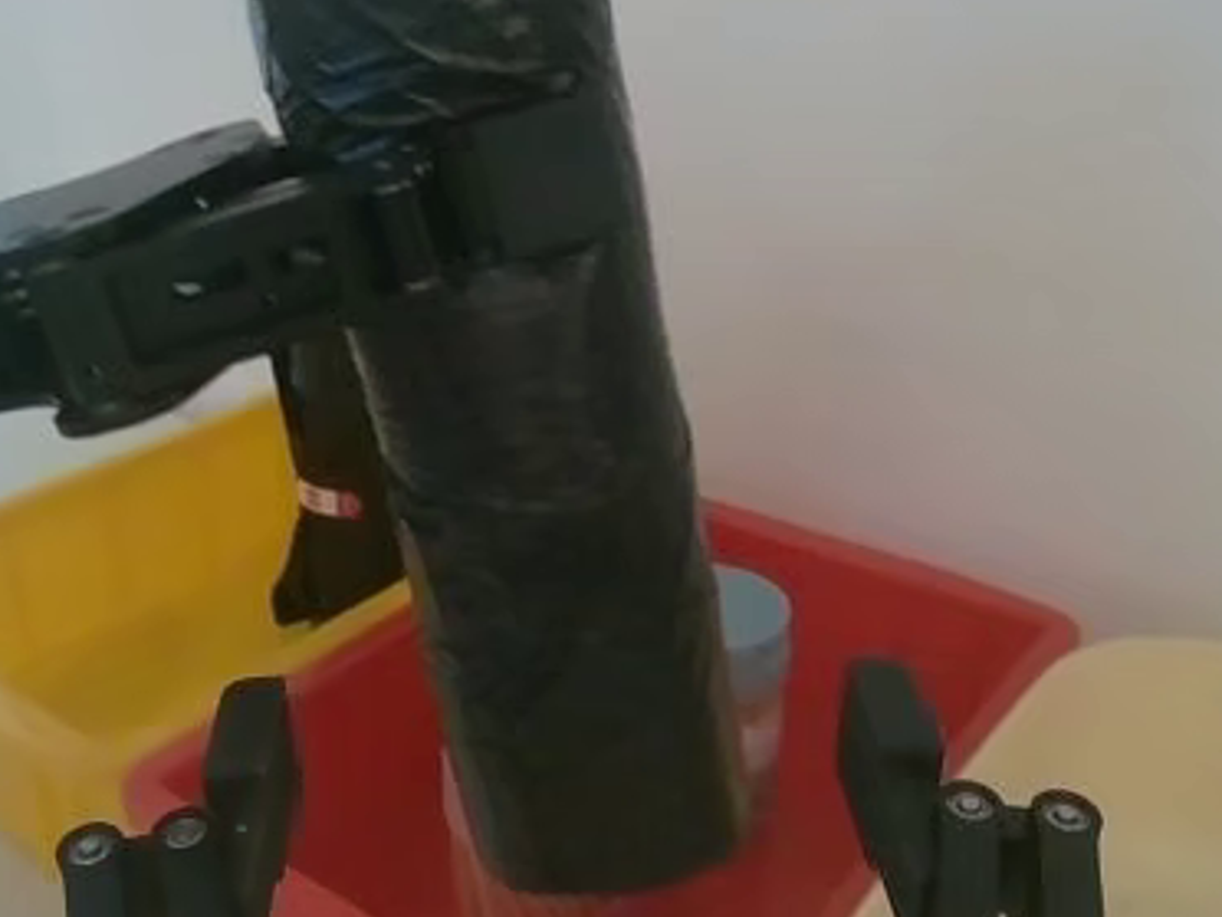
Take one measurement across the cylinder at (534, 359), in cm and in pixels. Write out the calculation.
Actual size ≈ 4.2 cm
Opposite edges: (370, 392), (660, 334)
Size in pixels = √((660 − 370)² + (392 − 334)²) = 296 px
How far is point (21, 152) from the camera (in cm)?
76.5
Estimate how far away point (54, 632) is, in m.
0.514
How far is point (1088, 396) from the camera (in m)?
0.426
